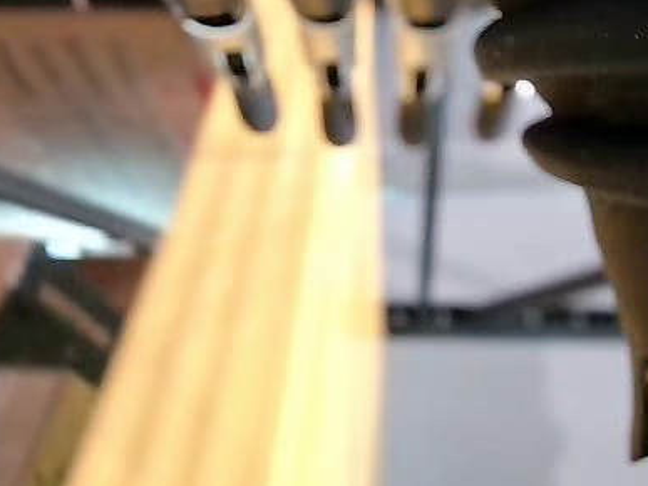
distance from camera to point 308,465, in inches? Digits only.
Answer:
5.8
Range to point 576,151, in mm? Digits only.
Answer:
60
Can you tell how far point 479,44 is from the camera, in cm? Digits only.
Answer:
6.7
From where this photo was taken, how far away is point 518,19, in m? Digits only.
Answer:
0.060
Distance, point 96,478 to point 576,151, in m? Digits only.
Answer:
0.124
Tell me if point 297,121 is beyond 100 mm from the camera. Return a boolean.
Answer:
true
